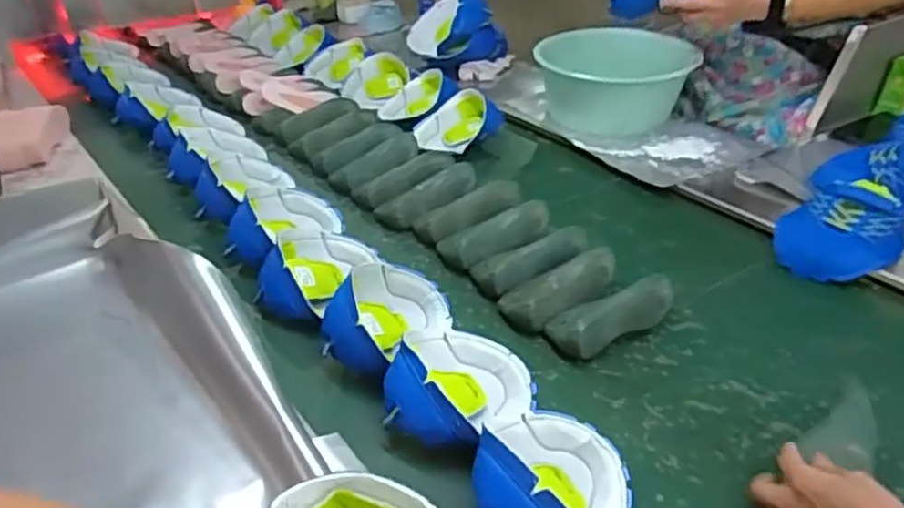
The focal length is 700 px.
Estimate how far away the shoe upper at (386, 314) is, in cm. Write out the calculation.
Opposite edges: (326, 354), (428, 280)
True size ≈ 16.1 cm
Size in pixels = √((428 - 326)² + (354 - 280)²) = 126 px
Distance from the camera = focal length · true size / size in pixels = 700 · 16.1 / 126 = 89.4 cm
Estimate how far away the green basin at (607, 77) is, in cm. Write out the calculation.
Opposite edges: (532, 56), (702, 56)
True size ≈ 35.2 cm
Size in pixels = 702 - 532 = 170 px
Distance from the camera = focal length · true size / size in pixels = 700 · 35.2 / 170 = 144.9 cm
